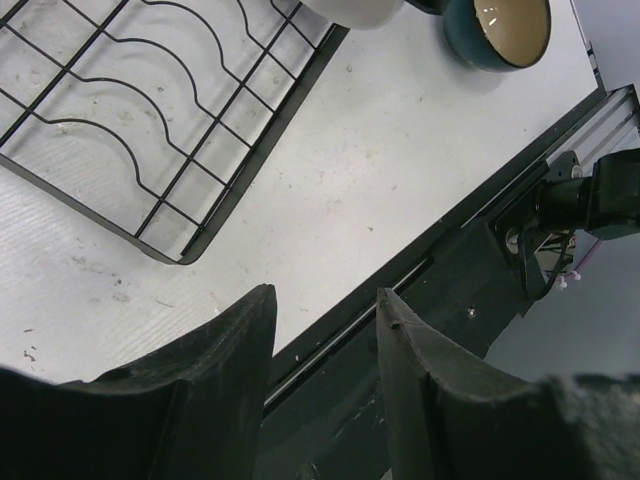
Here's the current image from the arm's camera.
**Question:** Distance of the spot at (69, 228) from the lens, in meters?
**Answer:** 0.294 m, roughly.

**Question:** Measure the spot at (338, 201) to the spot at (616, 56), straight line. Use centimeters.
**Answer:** Looks like 56.4 cm.

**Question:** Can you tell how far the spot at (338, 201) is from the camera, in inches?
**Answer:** Estimated at 15.6 in.

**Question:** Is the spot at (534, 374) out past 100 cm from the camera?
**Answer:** no

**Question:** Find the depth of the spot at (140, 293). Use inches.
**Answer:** About 12.4 in.

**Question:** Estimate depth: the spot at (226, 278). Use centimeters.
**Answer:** Close to 34.4 cm.

